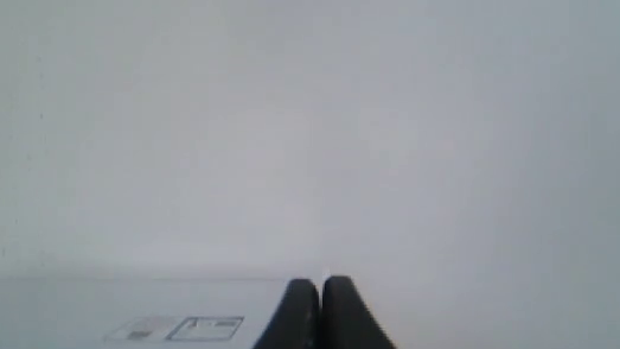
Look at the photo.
Looking down the gripper's axis, the fingertips are behind the microwave near (50, 318) by 31.2 cm.
To aim the arm at the microwave near (50, 318), jog it 21.9 cm to the left and 21.9 cm down.
